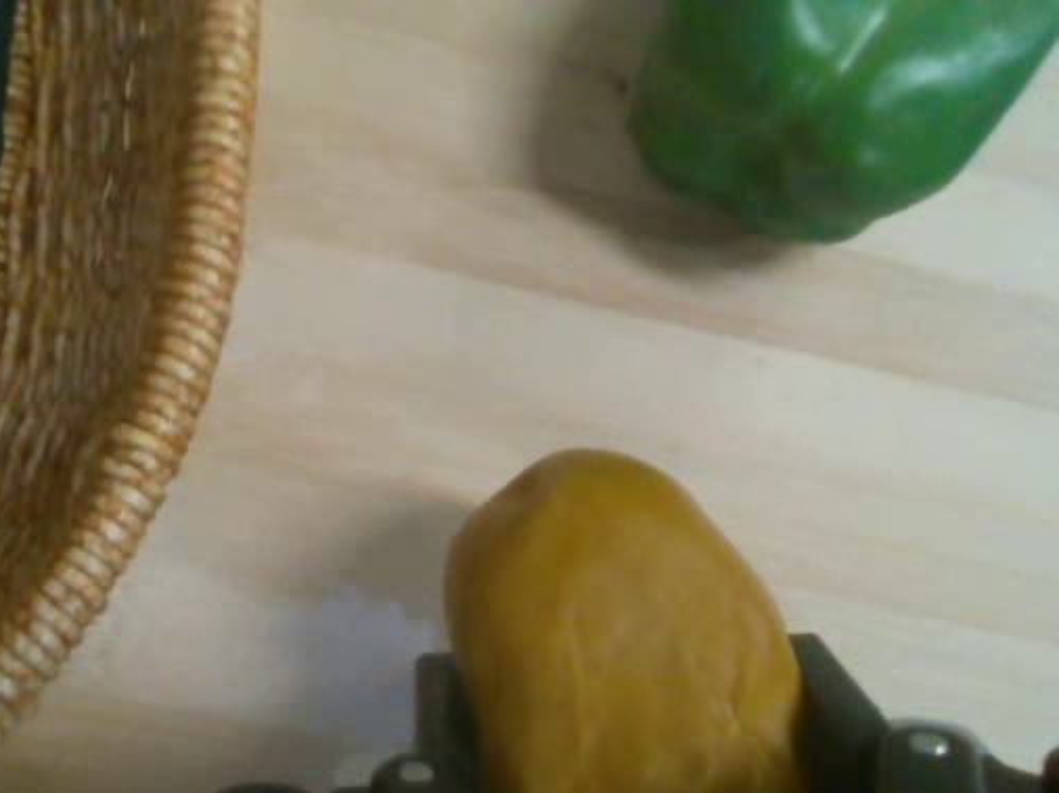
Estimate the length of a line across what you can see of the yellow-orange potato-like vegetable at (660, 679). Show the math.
Real span: about 4.1 cm
Edges: (472, 700), (797, 664)
Apparent span = sqrt((797 - 472)^2 + (700 - 664)^2) = 327 px
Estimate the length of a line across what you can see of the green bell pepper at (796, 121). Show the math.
Real span: about 6.5 cm
Edges: (631, 121), (999, 121)
Apparent span = 999 - 631 = 368 px
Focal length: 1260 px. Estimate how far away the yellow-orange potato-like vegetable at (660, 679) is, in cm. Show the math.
Depth = focal length * real span / apparent span = 1260 * 4.1 / 327 = 15.8 cm
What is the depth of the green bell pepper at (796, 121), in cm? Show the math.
Depth = focal length * real span / apparent span = 1260 * 6.5 / 368 = 22.3 cm
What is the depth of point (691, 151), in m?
0.240
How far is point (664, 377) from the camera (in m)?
0.257
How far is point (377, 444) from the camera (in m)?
0.249
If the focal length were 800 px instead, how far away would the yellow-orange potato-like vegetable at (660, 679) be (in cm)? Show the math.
Depth = focal length * real span / apparent span = 800 * 4.1 / 327 = 10.0 cm
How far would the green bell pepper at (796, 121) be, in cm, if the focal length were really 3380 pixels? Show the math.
Depth = focal length * real span / apparent span = 3380 * 6.5 / 368 = 59.7 cm
